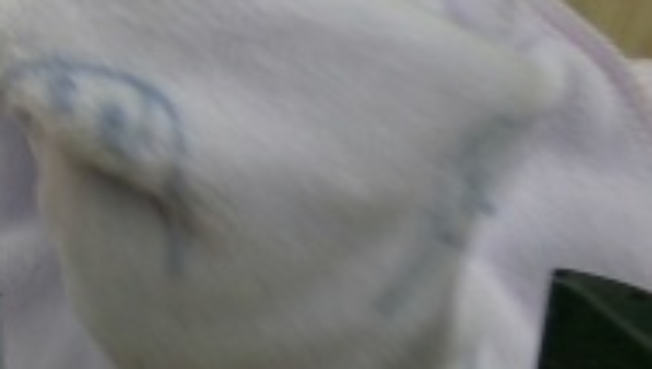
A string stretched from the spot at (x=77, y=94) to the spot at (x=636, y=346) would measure 7 cm.
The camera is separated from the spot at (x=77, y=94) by 8 cm.
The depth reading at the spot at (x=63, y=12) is 8 cm.
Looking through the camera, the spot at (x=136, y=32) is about 8 cm away.
